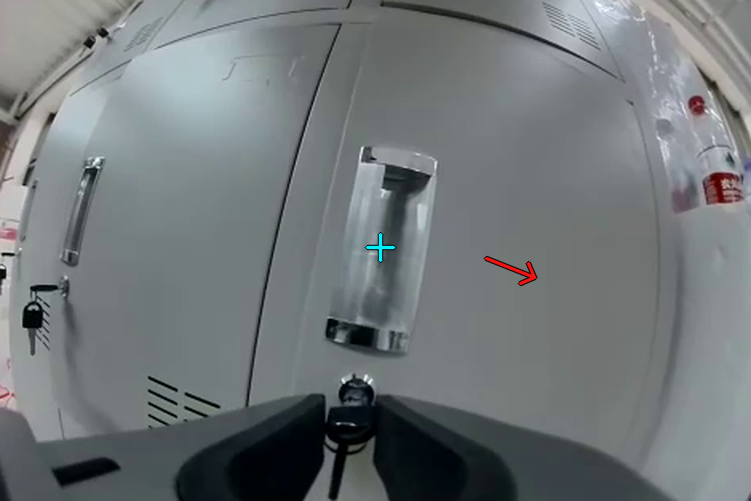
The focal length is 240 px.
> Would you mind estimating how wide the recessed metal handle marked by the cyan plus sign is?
The recessed metal handle marked by the cyan plus sign: about 46 millimeters.
